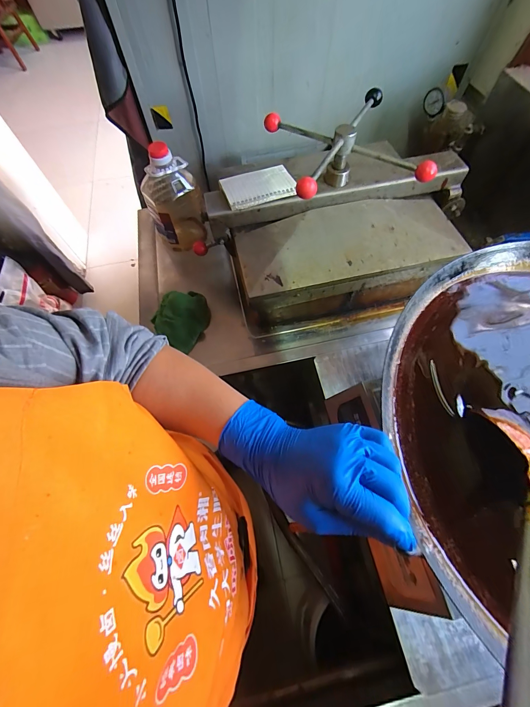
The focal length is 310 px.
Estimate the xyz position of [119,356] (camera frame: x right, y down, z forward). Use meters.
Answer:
(-0.148, -0.003, 0.311)

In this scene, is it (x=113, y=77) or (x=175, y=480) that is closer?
(x=175, y=480)

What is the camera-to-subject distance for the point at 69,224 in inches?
75.18

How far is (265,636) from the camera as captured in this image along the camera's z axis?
3.471ft

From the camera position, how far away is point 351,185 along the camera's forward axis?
0.584 m

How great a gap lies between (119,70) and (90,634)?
3.199ft

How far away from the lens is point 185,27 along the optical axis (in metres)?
0.666

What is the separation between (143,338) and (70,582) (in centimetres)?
21.0

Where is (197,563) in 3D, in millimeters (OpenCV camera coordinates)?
(-60, 174, 299)

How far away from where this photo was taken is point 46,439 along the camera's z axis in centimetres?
20.0

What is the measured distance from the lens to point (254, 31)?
0.605 m

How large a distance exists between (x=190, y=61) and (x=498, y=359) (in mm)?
1115

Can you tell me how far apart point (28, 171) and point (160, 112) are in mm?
1548

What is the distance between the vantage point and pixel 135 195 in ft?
7.274

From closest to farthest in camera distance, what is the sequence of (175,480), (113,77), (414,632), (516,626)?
1. (516,626)
2. (175,480)
3. (414,632)
4. (113,77)

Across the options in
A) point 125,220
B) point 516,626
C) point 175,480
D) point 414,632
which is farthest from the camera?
point 125,220

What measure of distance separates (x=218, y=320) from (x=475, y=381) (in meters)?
0.529

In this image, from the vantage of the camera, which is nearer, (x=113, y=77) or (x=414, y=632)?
(x=414, y=632)

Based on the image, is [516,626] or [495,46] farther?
[495,46]

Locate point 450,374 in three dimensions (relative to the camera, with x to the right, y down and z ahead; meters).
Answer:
(0.221, 0.017, 0.386)

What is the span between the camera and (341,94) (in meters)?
0.766

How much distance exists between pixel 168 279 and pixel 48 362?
1.909ft

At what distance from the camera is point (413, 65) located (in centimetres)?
74.1
